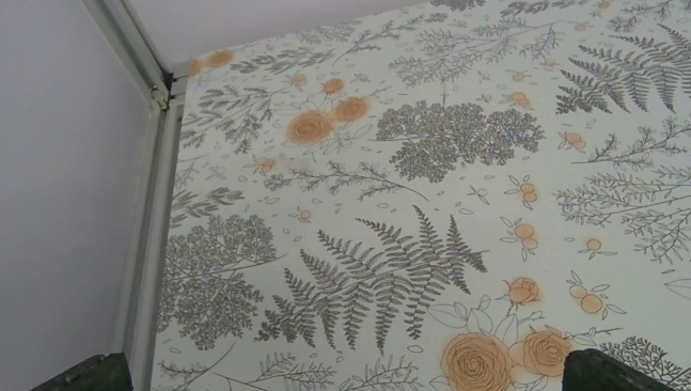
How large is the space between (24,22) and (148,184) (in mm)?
168

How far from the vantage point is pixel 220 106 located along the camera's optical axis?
0.45 m

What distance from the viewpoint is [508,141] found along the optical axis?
36.2 centimetres

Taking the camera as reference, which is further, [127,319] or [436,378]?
[127,319]

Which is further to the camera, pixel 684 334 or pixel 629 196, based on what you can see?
pixel 629 196

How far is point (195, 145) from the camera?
41.6cm

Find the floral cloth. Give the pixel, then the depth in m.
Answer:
(393,170), 0.362 m

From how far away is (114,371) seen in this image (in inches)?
3.43

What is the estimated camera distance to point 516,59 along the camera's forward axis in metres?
0.42

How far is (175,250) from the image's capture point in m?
0.35

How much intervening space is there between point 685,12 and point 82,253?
0.55m

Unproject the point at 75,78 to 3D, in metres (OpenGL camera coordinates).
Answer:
(-0.232, 0.100, -0.392)

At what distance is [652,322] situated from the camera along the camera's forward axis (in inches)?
10.40

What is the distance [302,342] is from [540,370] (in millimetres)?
141

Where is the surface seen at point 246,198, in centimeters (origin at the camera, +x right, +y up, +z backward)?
(-8.0, -0.2, -37.0)

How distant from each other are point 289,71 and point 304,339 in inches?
10.82

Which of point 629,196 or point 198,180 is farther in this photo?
point 198,180

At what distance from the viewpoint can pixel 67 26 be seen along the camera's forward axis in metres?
0.40
